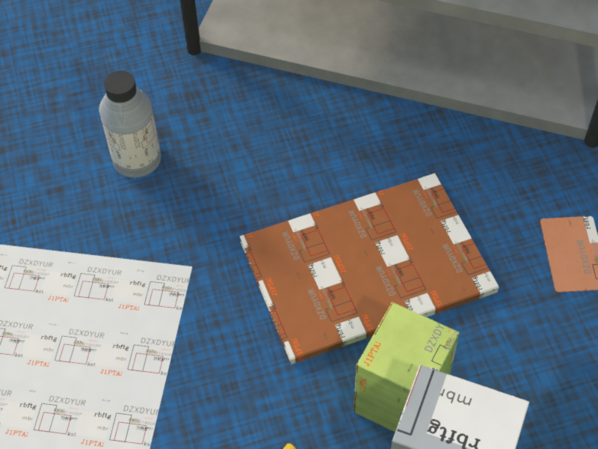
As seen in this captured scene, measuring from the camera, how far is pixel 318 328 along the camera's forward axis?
100.9cm

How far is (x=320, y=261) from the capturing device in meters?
1.050

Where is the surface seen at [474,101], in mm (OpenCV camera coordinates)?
(189, -132, 1153)

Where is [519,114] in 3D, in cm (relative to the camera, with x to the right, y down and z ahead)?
(23.6, -11.7, 114.3)

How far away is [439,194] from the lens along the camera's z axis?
1093 millimetres

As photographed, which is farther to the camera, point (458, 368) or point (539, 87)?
point (539, 87)

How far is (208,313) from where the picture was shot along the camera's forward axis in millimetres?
1032

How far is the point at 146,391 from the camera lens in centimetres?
98.7

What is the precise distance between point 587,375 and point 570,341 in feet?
0.120

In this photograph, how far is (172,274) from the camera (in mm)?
1057

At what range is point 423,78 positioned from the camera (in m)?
1.172

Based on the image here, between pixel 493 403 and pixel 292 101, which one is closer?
pixel 493 403

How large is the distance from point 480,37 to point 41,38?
50.3 centimetres

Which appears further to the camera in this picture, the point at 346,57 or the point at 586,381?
the point at 346,57

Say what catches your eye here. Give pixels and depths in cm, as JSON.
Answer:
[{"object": "bottle", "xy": [129, 126], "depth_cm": 105.7}, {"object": "box", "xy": [399, 363], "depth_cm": 89.3}]

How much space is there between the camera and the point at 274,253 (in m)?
1.057

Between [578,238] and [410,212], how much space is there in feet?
0.554

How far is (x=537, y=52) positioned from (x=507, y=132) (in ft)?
0.356
